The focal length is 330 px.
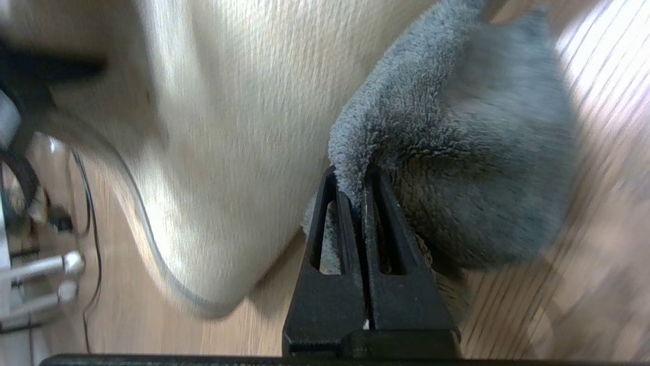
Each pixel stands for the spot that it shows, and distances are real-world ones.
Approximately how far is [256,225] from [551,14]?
0.764 feet

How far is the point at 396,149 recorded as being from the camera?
0.131 m

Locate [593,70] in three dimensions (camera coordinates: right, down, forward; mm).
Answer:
(145, -64, 176)

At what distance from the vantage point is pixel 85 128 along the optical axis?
245 millimetres

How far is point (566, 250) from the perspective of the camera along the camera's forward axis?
0.195 m

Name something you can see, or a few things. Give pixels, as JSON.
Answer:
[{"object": "cloth", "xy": [456, 167]}]

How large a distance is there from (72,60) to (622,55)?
1.069ft

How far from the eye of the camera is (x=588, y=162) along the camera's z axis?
7.33 inches

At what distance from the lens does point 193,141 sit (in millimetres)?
235

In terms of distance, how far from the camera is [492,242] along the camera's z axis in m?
0.161

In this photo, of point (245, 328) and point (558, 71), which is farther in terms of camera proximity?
point (245, 328)

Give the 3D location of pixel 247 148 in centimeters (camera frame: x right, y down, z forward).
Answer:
(-5.4, -2.7, 22.5)

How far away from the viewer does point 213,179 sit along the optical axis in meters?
0.242

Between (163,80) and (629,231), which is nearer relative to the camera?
(629,231)

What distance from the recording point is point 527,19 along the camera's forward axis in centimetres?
18.0

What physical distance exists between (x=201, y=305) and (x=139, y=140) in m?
0.146

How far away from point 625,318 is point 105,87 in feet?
1.172

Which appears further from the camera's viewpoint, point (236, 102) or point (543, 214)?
point (236, 102)
